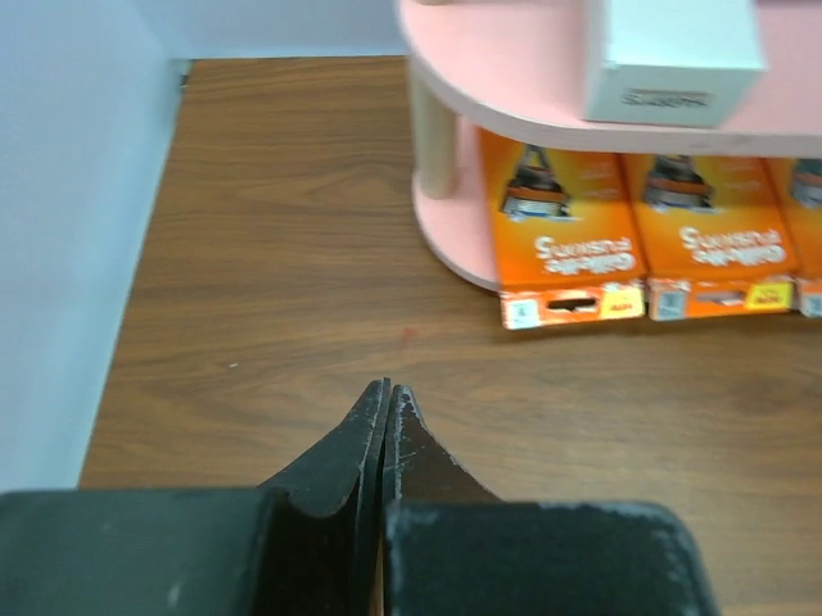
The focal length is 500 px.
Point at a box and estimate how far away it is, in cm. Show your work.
Pixel: (717, 247)
Opposite edges: (643, 237), (785, 226)
Size in pixels = √((785 − 643)² + (237 − 226)²) = 142 px
Physical size ≈ 10.0 cm
Distance = focal length × physical size ÷ size in pixels = 500 × 10.0 ÷ 142 = 35.2 cm
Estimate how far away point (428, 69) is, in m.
0.23
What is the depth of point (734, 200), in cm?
35.5
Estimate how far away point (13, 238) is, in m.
0.34
